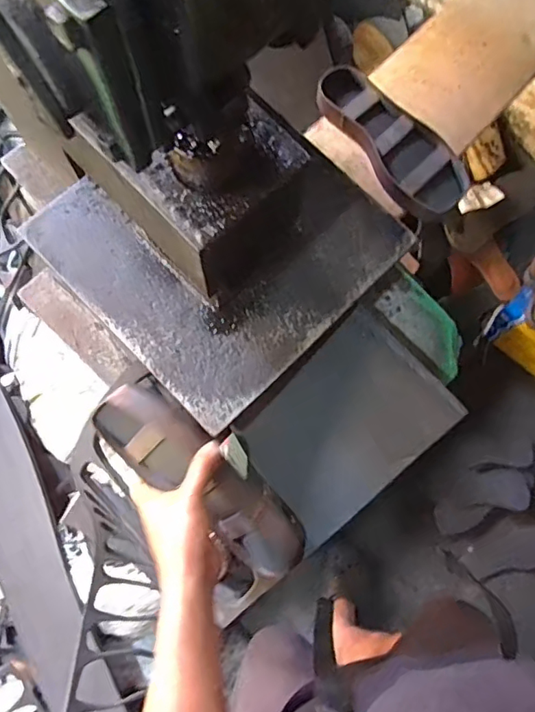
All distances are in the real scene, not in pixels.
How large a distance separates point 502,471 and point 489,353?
302 mm

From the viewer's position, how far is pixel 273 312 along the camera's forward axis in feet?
1.761

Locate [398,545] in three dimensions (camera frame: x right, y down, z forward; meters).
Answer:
(0.318, 0.462, 1.280)

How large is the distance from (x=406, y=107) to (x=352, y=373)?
37.7 centimetres

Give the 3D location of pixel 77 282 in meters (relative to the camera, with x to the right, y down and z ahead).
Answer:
(-0.192, -0.074, 0.533)

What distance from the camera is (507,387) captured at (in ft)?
4.470

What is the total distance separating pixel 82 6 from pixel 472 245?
1077 millimetres

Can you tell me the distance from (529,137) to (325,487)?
96.0 cm

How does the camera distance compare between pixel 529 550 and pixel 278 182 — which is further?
pixel 529 550

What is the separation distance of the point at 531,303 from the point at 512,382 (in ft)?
0.894

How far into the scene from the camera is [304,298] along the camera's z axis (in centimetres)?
54.2

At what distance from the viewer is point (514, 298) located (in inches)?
46.95

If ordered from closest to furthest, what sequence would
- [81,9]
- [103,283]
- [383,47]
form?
[81,9]
[103,283]
[383,47]

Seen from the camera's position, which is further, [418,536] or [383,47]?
[418,536]

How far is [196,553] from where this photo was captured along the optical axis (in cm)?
45.8

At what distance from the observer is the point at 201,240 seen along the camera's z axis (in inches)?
15.86

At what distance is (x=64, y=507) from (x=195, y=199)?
916 mm

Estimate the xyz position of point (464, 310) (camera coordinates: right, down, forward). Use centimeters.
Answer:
(48.6, -11.3, 129.3)

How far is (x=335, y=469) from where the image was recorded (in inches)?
23.89

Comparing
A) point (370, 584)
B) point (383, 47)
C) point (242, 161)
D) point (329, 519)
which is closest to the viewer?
point (242, 161)

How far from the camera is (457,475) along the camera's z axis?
1.329m

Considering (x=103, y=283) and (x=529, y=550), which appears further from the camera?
(x=529, y=550)

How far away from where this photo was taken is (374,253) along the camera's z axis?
1.803 ft
